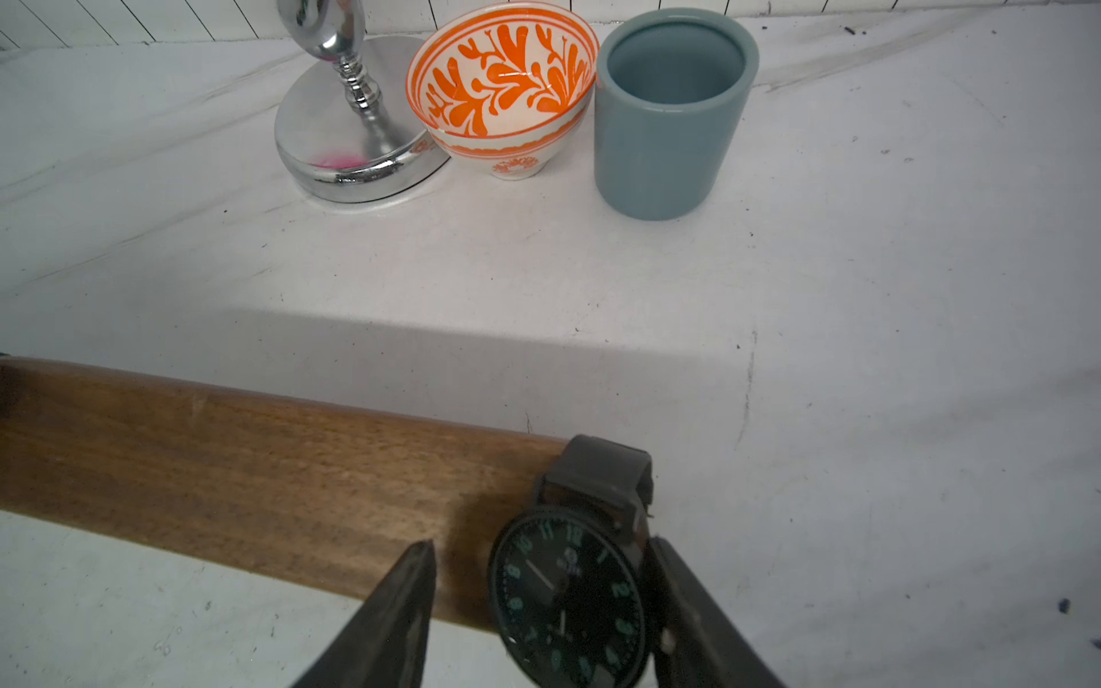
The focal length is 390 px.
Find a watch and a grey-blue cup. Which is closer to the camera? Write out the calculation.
Watch: pixel (567, 595), depth ~ 8.3 cm
Grey-blue cup: pixel (678, 58), depth ~ 21.1 cm
Compare the depths: 8.3 < 21.1
Closer: watch
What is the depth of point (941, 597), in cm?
15.2
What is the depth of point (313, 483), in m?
0.114
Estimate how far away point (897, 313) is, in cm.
20.2
